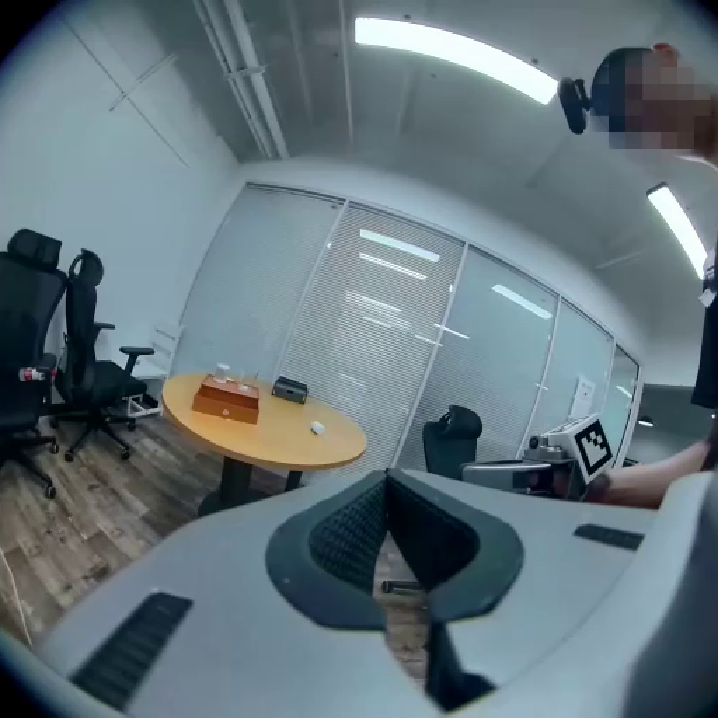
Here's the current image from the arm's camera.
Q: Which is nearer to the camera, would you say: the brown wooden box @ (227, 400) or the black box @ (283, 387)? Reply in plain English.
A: Measured from the camera, the closer of the brown wooden box @ (227, 400) and the black box @ (283, 387) is the brown wooden box.
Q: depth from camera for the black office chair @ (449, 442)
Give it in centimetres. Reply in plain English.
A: The black office chair @ (449, 442) has a depth from the camera of 102.8 centimeters.
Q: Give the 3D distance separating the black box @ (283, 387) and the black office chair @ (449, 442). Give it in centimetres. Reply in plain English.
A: A string stretched from the black box @ (283, 387) to the black office chair @ (449, 442) would measure 97.9 centimeters.
